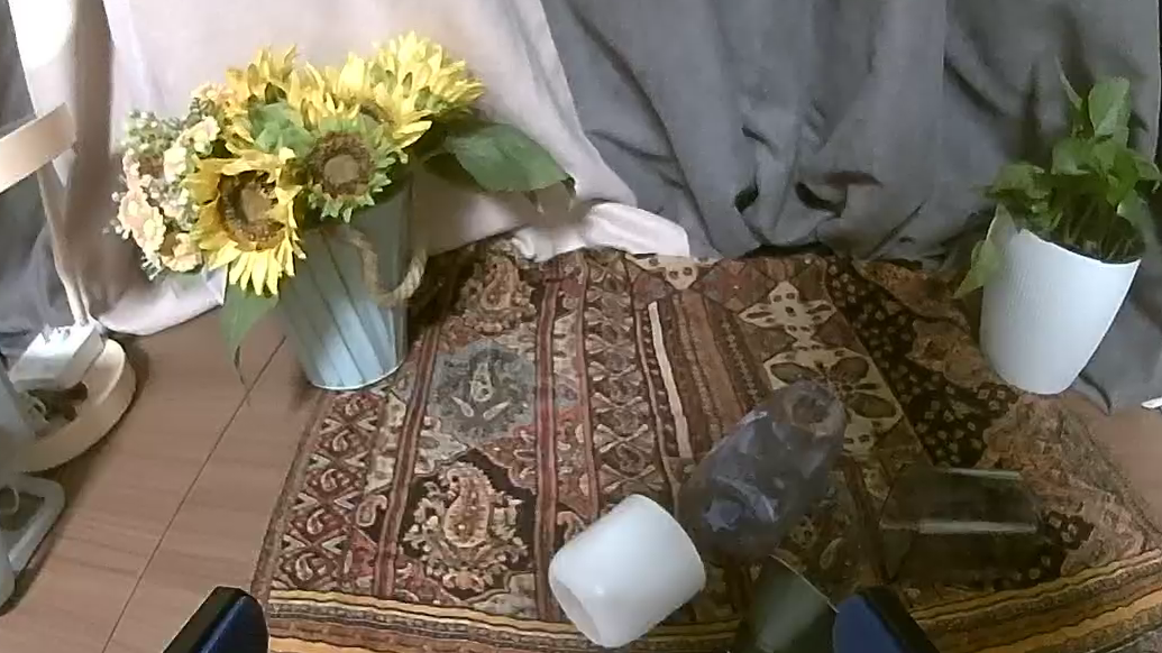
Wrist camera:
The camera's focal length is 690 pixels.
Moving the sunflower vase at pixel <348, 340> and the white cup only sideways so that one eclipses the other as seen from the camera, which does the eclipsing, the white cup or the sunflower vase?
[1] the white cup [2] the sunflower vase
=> 1
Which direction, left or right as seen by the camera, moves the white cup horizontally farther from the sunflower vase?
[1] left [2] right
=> 2
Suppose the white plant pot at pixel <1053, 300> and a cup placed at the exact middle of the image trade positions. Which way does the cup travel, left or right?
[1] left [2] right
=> 2
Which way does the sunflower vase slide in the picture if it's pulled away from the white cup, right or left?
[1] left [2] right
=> 1
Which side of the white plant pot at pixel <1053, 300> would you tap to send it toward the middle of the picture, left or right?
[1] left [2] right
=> 2
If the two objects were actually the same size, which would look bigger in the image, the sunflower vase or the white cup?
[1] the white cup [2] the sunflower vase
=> 1
